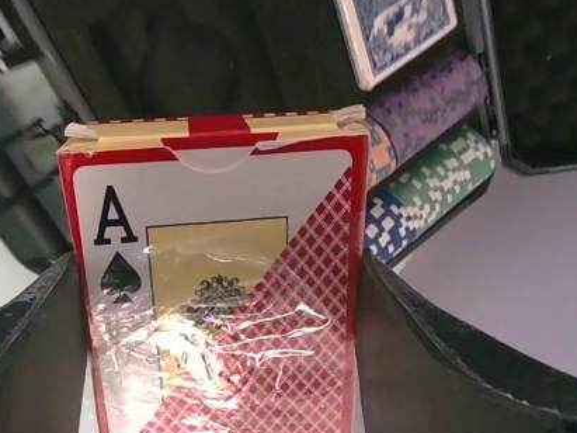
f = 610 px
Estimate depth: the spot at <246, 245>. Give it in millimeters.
133 mm.
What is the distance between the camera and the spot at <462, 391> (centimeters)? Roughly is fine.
7 cm.
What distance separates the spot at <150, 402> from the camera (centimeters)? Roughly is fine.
15 cm.
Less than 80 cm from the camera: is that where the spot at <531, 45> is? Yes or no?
Yes.
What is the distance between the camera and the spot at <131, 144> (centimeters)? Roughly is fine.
12 cm.
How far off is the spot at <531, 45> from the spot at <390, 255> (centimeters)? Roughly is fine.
14 cm.
